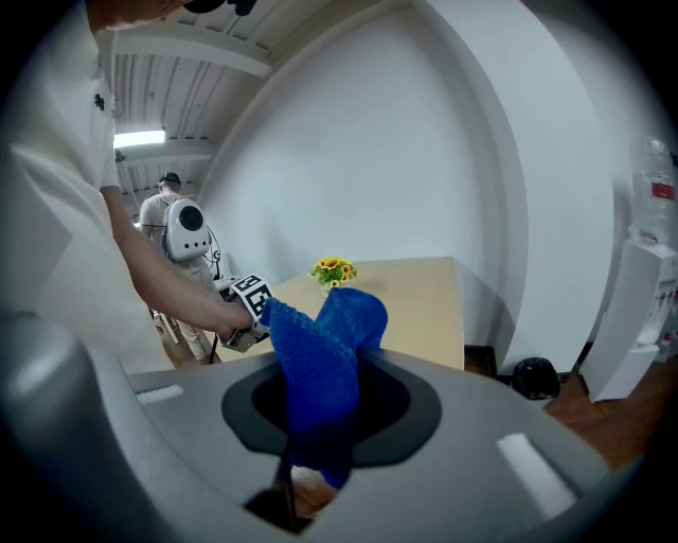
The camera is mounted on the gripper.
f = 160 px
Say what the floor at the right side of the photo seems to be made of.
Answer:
It seems to be made of reddish-brown wood or a wood-look material.
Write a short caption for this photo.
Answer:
Gripper camera view in a white-walled room
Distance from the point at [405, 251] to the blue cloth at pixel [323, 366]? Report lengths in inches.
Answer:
36.6 in
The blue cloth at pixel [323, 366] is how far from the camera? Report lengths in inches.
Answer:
2.9 in
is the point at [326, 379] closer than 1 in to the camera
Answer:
no
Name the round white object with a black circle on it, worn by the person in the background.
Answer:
A backpack
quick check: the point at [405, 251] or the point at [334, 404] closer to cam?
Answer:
the point at [334, 404]
